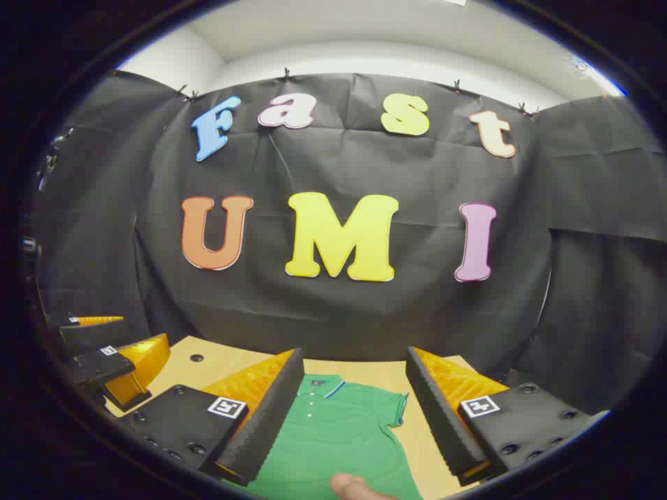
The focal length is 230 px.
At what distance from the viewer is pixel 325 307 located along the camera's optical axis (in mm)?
723

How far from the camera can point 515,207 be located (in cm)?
66.2

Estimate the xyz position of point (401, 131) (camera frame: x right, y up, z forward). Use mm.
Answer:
(255, 534, 741)

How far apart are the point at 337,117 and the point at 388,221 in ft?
1.732

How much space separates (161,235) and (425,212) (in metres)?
1.015

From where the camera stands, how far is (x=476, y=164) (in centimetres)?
70.4

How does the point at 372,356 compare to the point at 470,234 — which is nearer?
the point at 470,234

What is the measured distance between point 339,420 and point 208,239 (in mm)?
772

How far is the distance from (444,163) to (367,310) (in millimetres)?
679

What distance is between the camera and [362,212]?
71.4cm

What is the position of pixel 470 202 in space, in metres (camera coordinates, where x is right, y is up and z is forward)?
(0.489, 0.200, 0.683)

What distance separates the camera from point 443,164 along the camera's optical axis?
720 millimetres

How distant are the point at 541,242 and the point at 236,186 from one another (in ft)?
4.116

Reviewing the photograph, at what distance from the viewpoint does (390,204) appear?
709 mm

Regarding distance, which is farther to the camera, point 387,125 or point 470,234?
point 387,125

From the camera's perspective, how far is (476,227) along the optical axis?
0.665 metres

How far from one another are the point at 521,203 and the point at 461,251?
0.400 m

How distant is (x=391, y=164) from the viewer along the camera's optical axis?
0.731m

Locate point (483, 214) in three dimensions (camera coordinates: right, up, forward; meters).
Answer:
(0.532, 0.148, 0.661)

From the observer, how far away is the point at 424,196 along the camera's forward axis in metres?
0.709
